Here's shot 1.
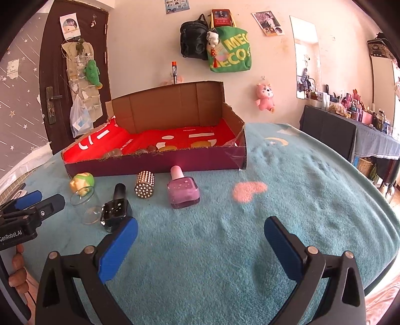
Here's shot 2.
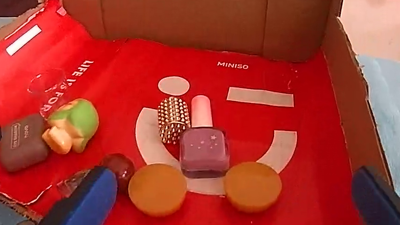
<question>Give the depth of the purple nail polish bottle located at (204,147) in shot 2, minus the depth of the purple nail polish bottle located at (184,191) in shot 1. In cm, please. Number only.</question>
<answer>2.7</answer>
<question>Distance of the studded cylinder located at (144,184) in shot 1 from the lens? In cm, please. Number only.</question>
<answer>18.2</answer>
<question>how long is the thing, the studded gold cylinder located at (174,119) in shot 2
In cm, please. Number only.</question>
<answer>3.8</answer>
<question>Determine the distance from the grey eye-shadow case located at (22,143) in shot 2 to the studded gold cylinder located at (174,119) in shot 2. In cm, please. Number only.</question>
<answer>12.7</answer>
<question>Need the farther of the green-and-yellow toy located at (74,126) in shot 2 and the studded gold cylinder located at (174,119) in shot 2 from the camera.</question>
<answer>studded gold cylinder</answer>
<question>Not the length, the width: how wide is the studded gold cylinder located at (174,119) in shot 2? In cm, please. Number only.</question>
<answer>2.5</answer>
